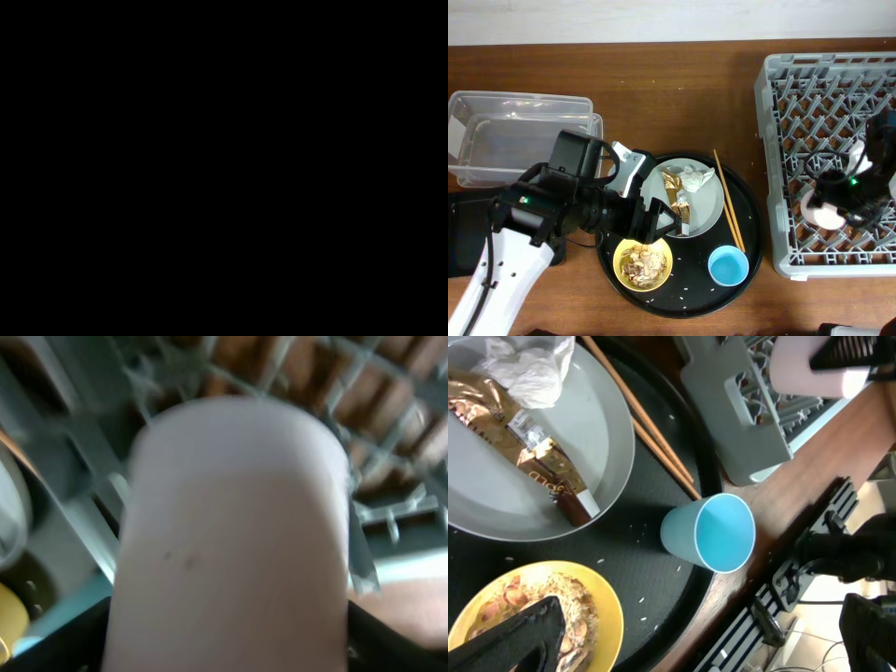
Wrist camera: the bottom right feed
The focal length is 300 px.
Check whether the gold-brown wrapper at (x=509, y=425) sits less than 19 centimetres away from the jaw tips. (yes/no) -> No.
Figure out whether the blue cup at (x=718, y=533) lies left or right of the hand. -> Right.
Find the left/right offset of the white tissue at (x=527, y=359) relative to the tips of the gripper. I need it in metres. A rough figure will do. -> 0.14 metres to the left.
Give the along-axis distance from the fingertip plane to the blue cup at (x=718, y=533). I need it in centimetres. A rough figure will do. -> 22 centimetres.
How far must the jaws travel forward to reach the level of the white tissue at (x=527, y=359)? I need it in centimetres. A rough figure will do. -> 20 centimetres.
